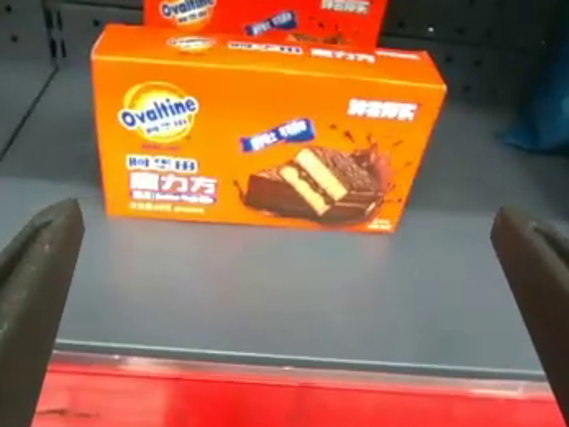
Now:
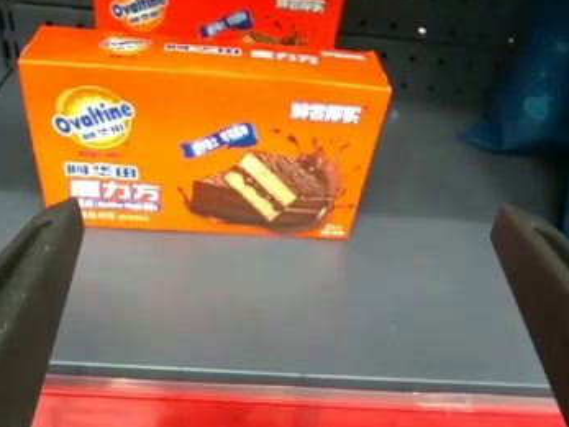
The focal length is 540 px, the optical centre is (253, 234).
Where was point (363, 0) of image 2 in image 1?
[402, 3]
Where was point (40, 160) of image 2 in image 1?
[103, 152]
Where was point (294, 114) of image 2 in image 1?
[351, 110]
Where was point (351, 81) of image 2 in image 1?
[407, 79]
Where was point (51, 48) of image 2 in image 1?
[120, 45]
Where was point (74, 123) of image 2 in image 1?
[139, 118]
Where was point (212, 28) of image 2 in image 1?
[257, 28]
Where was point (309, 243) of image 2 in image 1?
[356, 237]
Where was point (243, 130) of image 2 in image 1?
[301, 126]
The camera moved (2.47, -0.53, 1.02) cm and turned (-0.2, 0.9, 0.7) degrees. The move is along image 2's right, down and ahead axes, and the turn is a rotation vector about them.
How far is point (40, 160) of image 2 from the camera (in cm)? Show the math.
Match in image 1: (103, 152)
Lens distortion: small
Without the rotation = (103, 152) rotated by (0.2, -0.9, -0.7) degrees = (93, 152)
Shift in x = 93 - 40 = 53 px
Pixels from centre = 93 - 253 = -160 px
Depth = (focal length * move right - pixels from centre * move ahead) / shift = (540 * 2.47 - (-160) * 1.02) / 53 = (1333.8 - (-163.2)) / 53 = 1497 / 53 = 28.2 cm
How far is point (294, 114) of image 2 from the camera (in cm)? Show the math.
Match in image 1: (351, 110)
Lens distortion: small
Without the rotation = (351, 110) rotated by (0.2, -0.9, -0.7) degrees = (341, 107)
Shift in x = 341 - 294 = 47 px
Pixels from centre = 341 - 253 = 88 px
Depth = (focal length * move right - pixels from centre * move ahead) / shift = (540 * 2.47 - 88 * 1.02) / 47 = (1333.8 - 89.76) / 47 = 1244.04 / 47 = 26.5 cm
